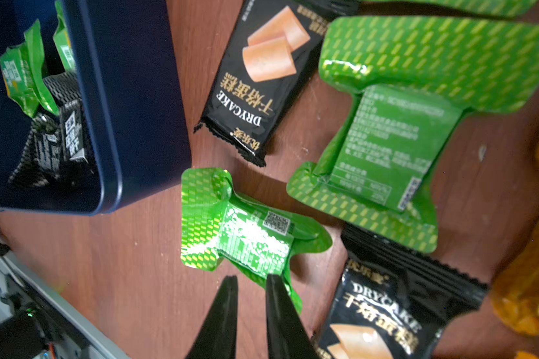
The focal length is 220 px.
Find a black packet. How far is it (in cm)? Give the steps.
Location: (245, 109)
Opposite edges: (229, 40), (306, 82)
Size in the image = √((306 - 229)² + (82 - 40)²) = 88 px
Real size ≈ 4.2 cm
Depth = focal length × real size / size in the image = 220 × 4.2 / 88 = 10.5 cm
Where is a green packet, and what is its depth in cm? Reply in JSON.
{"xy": [423, 71], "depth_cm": 7.7}
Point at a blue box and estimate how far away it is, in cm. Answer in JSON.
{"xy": [115, 6], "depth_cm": 10.8}
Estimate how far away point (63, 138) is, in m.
0.176
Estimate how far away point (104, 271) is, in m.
0.235
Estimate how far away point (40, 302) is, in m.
0.315
